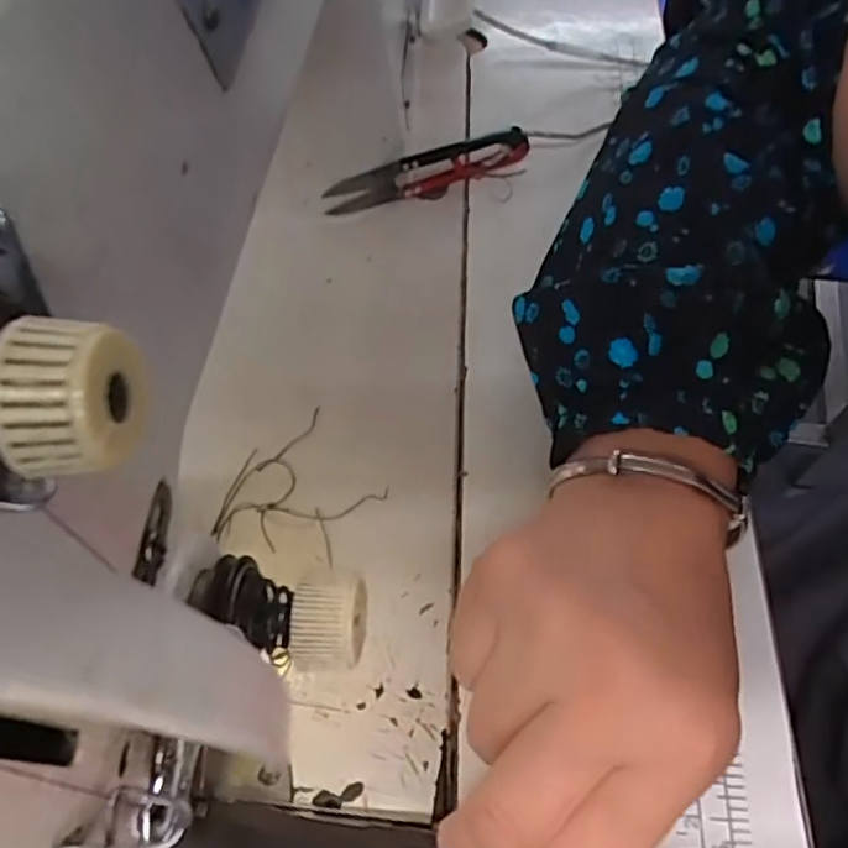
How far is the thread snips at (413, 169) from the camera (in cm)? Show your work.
Opposite edges: (327, 210), (530, 149)
True span: about 10.5 cm
Span in the image = sqrt((530 - 327)^2 + (210 - 149)^2) = 212 px
Focal length: about 720 px
Distance = focal length * true span / span in the image = 720 * 10.5 / 212 = 35.7 cm
